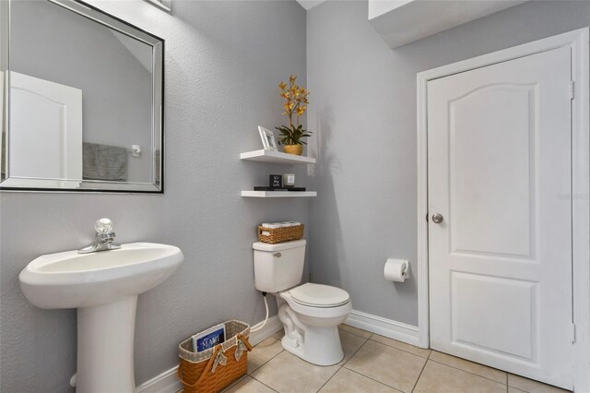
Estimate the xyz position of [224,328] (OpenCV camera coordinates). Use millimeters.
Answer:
(-452, 848, 1726)

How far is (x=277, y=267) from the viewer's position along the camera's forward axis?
6.37ft

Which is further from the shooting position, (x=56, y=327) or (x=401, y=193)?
(x=401, y=193)

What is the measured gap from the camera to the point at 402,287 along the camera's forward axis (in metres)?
2.05

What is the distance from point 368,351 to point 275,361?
0.67 meters

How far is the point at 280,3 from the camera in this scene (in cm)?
228

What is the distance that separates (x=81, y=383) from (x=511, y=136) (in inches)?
99.2

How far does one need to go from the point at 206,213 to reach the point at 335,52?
5.92 feet

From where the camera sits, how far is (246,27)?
77.9 inches

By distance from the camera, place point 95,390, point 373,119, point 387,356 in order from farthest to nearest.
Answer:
point 373,119
point 387,356
point 95,390

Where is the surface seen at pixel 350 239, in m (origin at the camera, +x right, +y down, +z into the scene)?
(0.48, 0.37, 2.32)

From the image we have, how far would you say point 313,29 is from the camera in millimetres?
2541

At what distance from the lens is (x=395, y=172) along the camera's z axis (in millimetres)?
2088

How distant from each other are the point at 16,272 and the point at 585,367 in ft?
9.03

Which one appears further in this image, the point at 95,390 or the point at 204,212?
the point at 204,212

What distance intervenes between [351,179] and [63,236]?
1.90 meters

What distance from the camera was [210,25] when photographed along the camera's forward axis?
173 cm

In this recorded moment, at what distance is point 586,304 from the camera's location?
4.75 feet

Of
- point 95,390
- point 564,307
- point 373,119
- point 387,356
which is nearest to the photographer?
point 95,390

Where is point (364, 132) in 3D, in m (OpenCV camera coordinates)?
(0.58, -0.53, 2.23)

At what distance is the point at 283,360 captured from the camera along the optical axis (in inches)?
71.6

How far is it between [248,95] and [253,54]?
12.7 inches

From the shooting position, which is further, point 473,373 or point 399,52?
point 399,52
